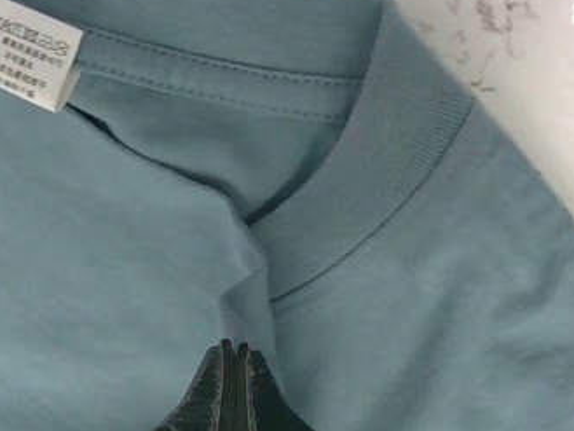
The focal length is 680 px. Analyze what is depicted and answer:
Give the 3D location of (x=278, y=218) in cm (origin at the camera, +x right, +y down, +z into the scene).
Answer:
(-0.2, 0.1, 17.5)

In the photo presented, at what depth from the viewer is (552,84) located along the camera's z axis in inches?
5.95

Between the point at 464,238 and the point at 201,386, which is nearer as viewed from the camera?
the point at 201,386

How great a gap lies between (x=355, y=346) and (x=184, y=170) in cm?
6.6

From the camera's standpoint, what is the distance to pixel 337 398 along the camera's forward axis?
19.2 cm

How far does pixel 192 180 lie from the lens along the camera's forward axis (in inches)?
6.86

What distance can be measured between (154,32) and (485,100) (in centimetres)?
8.0

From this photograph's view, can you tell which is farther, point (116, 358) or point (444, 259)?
point (116, 358)

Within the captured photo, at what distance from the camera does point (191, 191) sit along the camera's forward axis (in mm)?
172

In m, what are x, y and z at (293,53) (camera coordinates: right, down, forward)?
(0.001, -0.037, 0.162)

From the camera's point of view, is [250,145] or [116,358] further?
[116,358]

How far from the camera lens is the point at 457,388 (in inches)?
7.17

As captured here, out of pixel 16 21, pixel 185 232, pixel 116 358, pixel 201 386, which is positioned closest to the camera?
pixel 201 386

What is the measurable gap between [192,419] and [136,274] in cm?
9.7

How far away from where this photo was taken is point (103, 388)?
0.688ft

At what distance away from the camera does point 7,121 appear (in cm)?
18.2

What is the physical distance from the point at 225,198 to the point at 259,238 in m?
0.014

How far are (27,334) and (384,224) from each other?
11.8 centimetres

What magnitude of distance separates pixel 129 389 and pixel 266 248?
2.77 inches

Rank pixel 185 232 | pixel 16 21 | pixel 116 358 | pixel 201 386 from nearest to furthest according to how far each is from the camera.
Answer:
1. pixel 201 386
2. pixel 16 21
3. pixel 185 232
4. pixel 116 358

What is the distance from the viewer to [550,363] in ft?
0.568

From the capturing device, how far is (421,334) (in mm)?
179

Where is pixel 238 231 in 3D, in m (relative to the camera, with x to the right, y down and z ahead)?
(-0.013, 0.004, 0.173)
